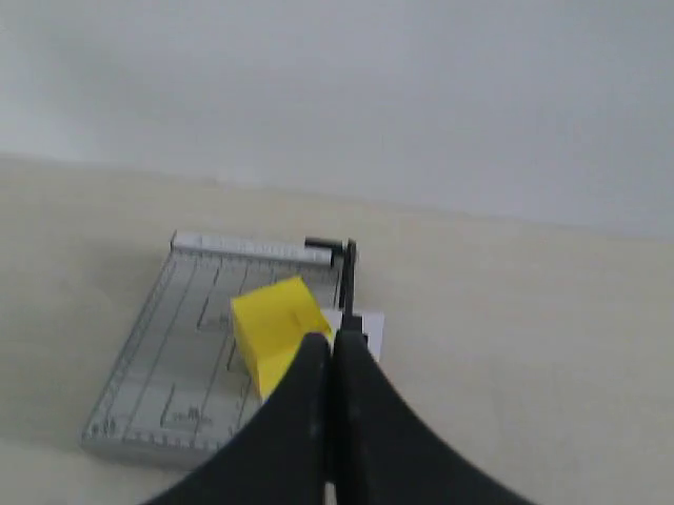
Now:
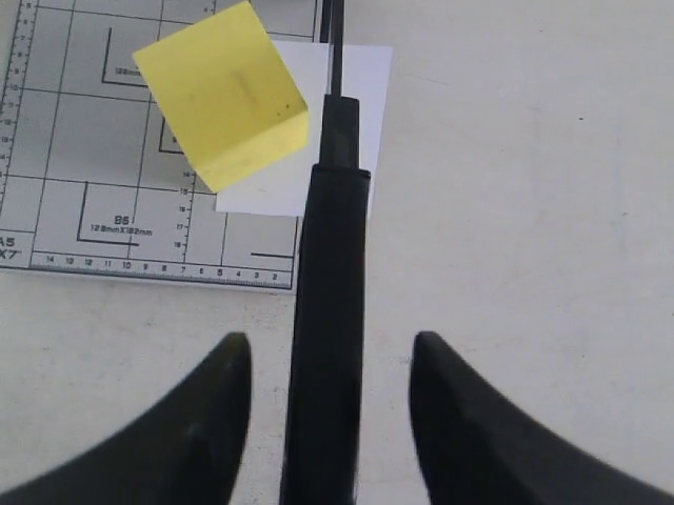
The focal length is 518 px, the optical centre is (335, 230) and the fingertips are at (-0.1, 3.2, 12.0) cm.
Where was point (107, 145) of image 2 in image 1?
[193, 364]
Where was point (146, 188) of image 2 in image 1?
[215, 392]
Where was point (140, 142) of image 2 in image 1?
[215, 363]
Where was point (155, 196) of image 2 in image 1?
[219, 397]
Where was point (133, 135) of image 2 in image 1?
[211, 358]
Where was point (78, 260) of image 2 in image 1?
[157, 437]
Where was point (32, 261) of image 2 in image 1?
[125, 436]
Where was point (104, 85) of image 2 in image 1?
[198, 331]
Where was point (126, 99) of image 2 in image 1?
[210, 338]
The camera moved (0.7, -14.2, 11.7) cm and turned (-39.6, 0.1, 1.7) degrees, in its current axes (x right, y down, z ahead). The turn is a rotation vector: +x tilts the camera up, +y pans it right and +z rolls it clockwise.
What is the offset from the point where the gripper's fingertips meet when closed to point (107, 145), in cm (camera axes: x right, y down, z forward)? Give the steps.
Match in image 1: (193, 364)
Lens distortion: small
With the camera's turn undone = (193, 364) rotated by (39.6, -0.1, -1.7) degrees = (181, -8)
Disparity in y = -8 - 145 = -153 px
Pixels from centre = -8 - 230 = -238 px
Depth = (focal length × move down - pixels from centre × move ahead) / disparity = (518 × (-14.2) - (-238) × 11.7) / (-153) = (-7355.6 - (-2784.6)) / (-153) = -4571 / (-153) = 29.9 cm
Right of the camera ≈ -13.0 cm
Down from the camera ≈ -4.8 cm
Offset = (right, down, depth) - fingertips = (-13.0, -4.8, 29.9) - (-0.1, 3.2, 12.0) = (-12.9, -8.0, 17.9) cm
Between the fingers? no
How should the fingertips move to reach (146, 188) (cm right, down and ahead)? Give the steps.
Match in image 1: (215, 392)
Lens distortion: small
With the camera's turn undone = (215, 392) rotated by (39.6, -0.1, -1.7) degrees = (210, 22)
Disparity in y = 22 - 188 = -166 px
Pixels from centre = 22 - 230 = -208 px
Depth = (focal length × move down - pixels from centre × move ahead) / disparity = (518 × (-14.2) - (-208) × 11.7) / (-166) = (-7355.6 - (-2433.6)) / (-166) = -4922 / (-166) = 29.7 cm
Right of the camera = (x - centre x) × depth / focal length = (146 - 335) × 29.7 / 518 = -10.8 cm
Down from the camera = (y - centre y) × depth / focal length = (188 - 230) × 29.7 / 518 = -2.4 cm
Offset = (right, down, depth) - fingertips = (-10.8, -2.4, 29.7) - (-0.1, 3.2, 12.0) = (-10.7, -5.6, 17.7) cm
Between the fingers? no
